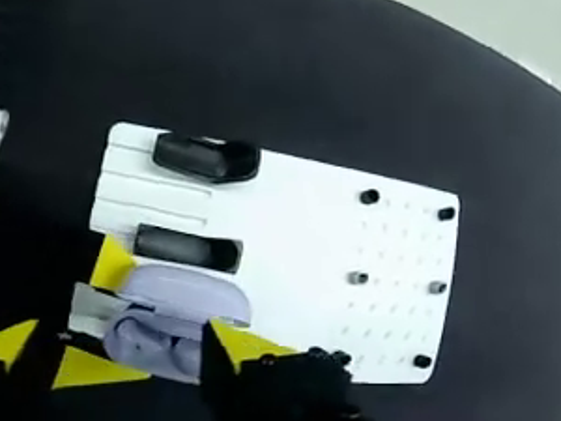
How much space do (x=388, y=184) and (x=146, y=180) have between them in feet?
0.614

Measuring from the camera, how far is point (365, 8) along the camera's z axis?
0.339 metres

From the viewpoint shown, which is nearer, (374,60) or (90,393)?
(90,393)

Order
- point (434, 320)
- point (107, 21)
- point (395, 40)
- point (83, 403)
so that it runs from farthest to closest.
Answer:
point (395, 40) → point (434, 320) → point (107, 21) → point (83, 403)

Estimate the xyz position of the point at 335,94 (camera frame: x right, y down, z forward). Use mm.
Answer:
(49, -92, 315)

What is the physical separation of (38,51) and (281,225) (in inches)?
9.17

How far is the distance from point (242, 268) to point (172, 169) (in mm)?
83

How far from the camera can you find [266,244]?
0.279 meters

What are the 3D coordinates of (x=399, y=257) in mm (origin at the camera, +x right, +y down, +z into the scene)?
(98, 37, 308)

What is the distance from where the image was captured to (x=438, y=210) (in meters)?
0.324

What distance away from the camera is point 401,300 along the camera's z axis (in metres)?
0.306

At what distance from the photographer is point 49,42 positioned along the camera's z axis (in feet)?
0.834

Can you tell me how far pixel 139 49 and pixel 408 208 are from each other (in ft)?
0.815

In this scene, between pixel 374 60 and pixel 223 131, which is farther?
pixel 374 60

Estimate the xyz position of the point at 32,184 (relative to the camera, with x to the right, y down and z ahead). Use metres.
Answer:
(-0.174, -0.018, 0.242)

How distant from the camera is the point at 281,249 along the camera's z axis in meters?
0.282

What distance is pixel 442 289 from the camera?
310mm

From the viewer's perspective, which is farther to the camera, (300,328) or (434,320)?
(434,320)

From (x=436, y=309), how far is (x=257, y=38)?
0.268 metres

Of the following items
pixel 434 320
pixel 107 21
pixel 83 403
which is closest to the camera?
pixel 83 403

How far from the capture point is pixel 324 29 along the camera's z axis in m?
0.322

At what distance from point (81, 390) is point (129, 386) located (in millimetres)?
36

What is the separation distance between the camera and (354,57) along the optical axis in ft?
1.070
